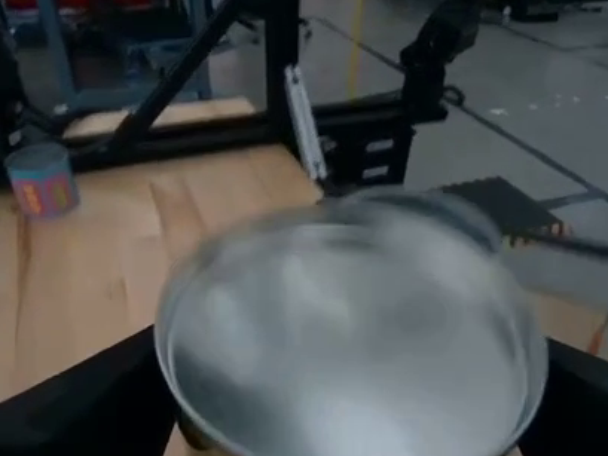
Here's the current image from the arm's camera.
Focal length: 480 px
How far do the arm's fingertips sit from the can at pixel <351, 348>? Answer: My estimate: 1.8 cm.
